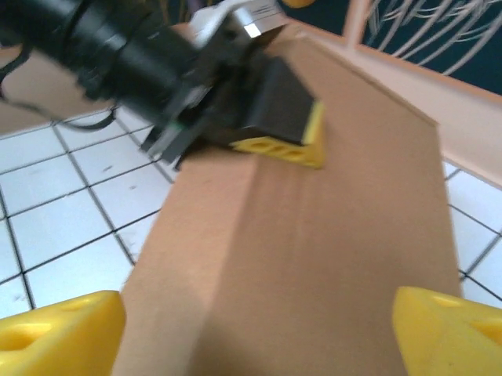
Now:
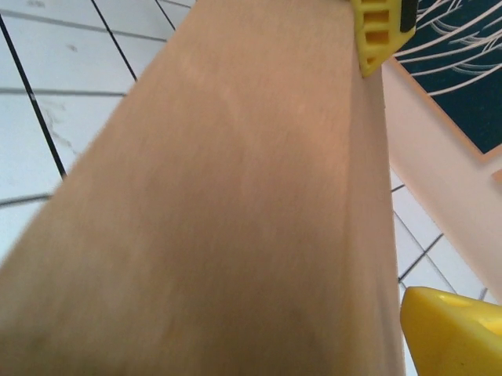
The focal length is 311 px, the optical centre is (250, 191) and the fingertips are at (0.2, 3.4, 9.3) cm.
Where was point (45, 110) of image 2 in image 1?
[124, 239]
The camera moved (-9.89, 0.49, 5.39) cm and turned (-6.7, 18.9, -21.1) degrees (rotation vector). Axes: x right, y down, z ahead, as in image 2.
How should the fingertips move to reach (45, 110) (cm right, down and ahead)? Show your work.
Same point in image 1: (124, 239)
Lens distortion: small
Corrected for the turn = (124, 239) rotated by (6.7, -18.9, 21.1) degrees = (-22, 128)
Disparity in x = -22 − 45 = -67 px
Pixels from centre = -22 − 250 = -272 px
Depth = (focal length × move right − pixels from centre × move ahead) ÷ disparity = (311 × (-9.89) − (-272) × 5.39) ÷ (-67) = (-3075.79 − (-1466.08)) ÷ (-67) = -1609.71 ÷ (-67) = 24.0 cm
Right of the camera ≈ -16.0 cm
Down from the camera ≈ -6.3 cm
From the fingertips = (right, down, depth) − fingertips = (-16.0, -6.3, 24.0) − (0.2, 3.4, 9.3) = (-16.2, -9.7, 14.7) cm
Would closing now pinch that exact spot? no
